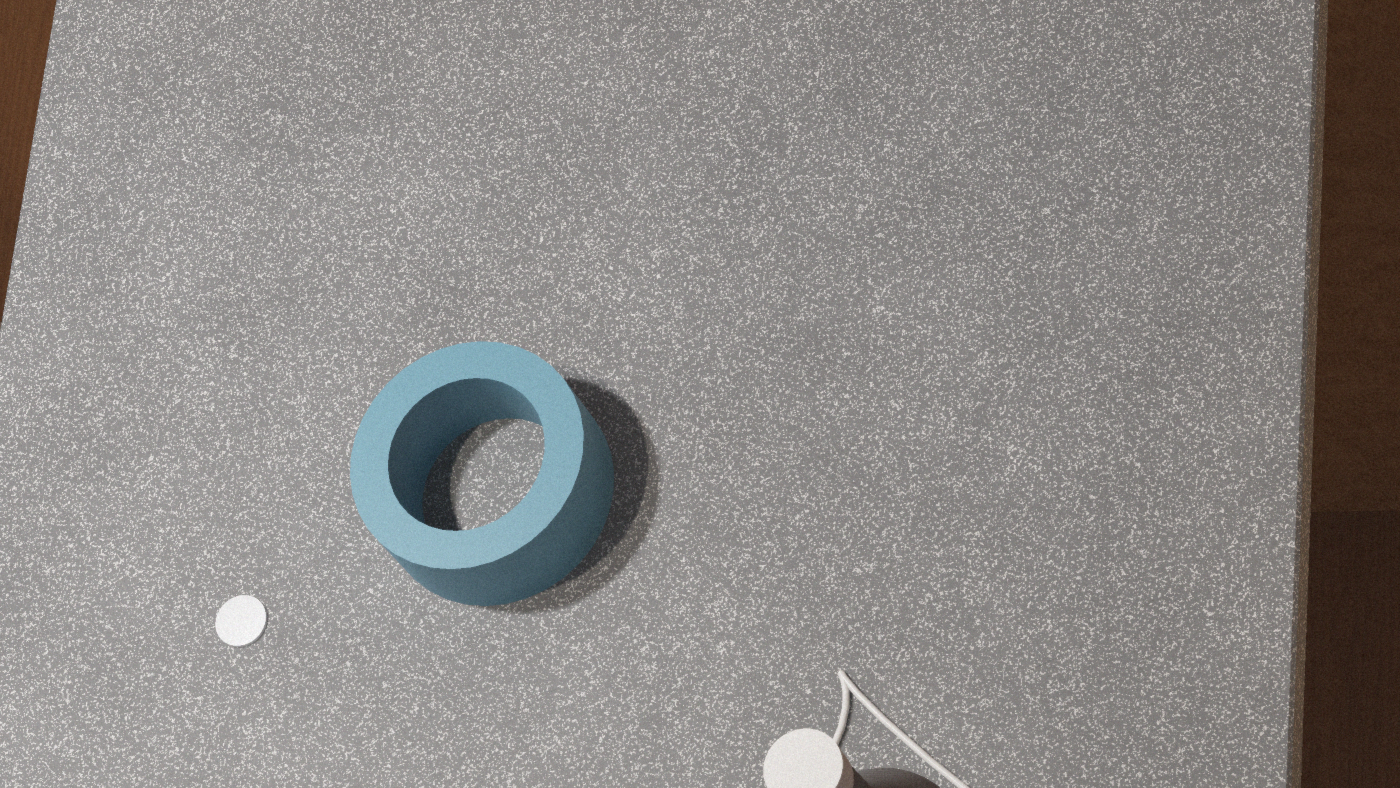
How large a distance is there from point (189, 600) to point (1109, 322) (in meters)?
0.455

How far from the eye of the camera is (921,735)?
1.822 meters

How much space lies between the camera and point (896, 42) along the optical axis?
196.7 centimetres

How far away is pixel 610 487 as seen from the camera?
190.8 centimetres

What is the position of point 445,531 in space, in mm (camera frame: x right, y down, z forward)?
(-116, 63, 1873)

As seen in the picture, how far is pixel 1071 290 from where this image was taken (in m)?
1.889

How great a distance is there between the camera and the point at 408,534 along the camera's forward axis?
187.8 centimetres

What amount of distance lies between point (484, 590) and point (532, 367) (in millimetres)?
105

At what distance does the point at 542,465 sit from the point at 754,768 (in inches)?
6.67

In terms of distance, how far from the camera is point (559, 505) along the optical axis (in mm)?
1862

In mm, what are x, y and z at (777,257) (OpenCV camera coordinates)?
(37, -64, 1938)

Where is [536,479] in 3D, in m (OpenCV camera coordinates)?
(-0.074, 0.039, 1.871)

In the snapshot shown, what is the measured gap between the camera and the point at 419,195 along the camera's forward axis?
2.006 m

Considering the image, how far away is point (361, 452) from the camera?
74.88 inches

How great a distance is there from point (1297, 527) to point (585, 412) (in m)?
0.331

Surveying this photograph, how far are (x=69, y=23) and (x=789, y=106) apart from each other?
394 millimetres

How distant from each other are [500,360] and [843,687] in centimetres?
22.4

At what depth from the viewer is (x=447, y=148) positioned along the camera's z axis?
2013mm
